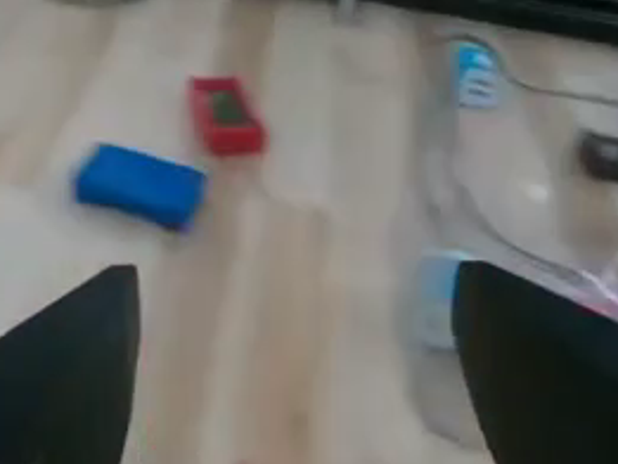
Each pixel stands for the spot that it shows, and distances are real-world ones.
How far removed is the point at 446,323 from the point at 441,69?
11.27 inches

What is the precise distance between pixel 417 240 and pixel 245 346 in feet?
0.414

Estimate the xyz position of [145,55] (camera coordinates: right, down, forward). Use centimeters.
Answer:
(-11.4, -12.3, 51.8)

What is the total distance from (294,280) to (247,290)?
0.084ft

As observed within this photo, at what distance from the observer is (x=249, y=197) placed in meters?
0.421

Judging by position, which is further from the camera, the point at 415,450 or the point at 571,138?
the point at 571,138

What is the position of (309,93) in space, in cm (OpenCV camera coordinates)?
(-0.1, -9.5, 52.1)

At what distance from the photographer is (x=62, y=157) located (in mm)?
414

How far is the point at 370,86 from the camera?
54.4 cm

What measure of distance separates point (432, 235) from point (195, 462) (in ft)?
0.632

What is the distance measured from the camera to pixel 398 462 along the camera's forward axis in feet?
1.026

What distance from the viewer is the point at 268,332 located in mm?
350

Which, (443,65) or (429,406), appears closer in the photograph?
(429,406)

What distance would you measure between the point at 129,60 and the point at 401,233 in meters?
0.226

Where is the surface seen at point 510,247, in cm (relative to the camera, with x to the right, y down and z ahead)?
(10.9, 0.7, 43.3)

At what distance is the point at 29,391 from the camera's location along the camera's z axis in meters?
0.067

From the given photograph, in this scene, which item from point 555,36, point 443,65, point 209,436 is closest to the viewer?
point 209,436

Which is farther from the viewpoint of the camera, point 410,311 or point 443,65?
point 443,65

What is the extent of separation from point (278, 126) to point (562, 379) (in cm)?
41.0

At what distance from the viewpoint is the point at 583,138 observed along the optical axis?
0.520m

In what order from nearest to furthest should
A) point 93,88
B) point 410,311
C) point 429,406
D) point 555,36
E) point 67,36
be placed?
point 429,406, point 410,311, point 93,88, point 67,36, point 555,36

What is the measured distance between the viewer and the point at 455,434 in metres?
0.329

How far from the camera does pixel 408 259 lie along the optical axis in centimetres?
40.7
